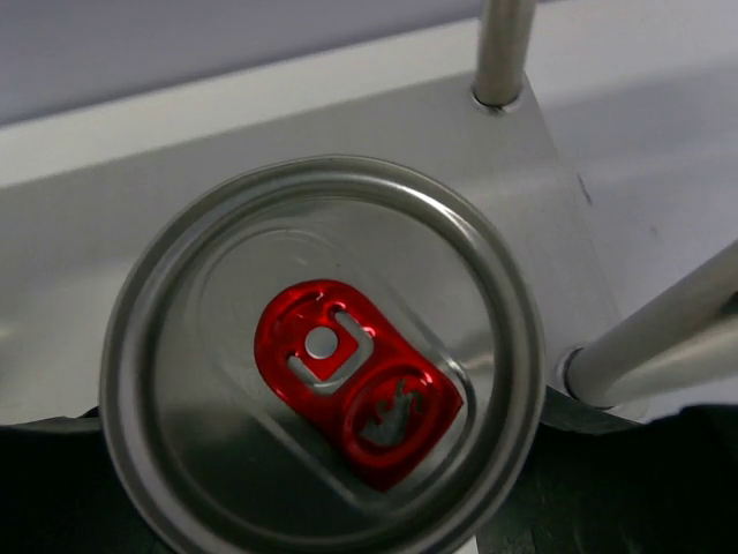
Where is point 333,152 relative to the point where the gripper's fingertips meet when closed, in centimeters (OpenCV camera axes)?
(-1.9, -8.5, 10.0)

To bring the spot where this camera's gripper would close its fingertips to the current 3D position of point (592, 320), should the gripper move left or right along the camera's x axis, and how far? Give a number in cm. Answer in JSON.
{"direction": "right", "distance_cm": 9.9}

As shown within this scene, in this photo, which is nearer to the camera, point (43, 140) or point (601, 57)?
point (601, 57)

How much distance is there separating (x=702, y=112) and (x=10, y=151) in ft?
1.713

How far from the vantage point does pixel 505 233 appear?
21.9 centimetres

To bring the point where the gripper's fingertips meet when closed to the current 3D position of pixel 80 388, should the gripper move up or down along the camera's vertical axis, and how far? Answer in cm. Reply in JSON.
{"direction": "down", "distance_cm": 3.7}

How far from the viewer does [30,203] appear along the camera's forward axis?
0.866ft

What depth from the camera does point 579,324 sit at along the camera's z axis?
0.650ft

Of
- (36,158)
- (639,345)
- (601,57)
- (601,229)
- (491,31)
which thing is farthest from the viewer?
(36,158)

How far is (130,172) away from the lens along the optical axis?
263 millimetres

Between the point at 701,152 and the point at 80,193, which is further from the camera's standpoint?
the point at 701,152

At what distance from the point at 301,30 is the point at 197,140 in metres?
0.150

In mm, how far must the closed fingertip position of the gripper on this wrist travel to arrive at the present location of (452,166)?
123

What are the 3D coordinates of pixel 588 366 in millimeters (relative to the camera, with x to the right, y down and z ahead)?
(78, 34, 167)

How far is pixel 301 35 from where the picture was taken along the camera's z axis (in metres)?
0.356

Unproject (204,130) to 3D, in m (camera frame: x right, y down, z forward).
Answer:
(-0.130, -0.108, 0.338)

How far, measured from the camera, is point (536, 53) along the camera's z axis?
1.097 feet

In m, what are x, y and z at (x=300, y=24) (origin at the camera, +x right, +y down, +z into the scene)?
(-0.060, -0.193, 0.348)

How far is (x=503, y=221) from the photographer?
221mm

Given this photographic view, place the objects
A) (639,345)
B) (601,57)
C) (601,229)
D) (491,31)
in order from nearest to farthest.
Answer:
(639,345) → (491,31) → (601,229) → (601,57)

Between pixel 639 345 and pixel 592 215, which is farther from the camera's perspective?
pixel 592 215

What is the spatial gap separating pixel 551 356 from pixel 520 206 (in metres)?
0.075

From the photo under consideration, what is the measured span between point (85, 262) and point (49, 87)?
22.0 centimetres

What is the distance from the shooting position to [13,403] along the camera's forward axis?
22.0 cm

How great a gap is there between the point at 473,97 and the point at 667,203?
142 millimetres

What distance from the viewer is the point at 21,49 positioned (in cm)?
33.3
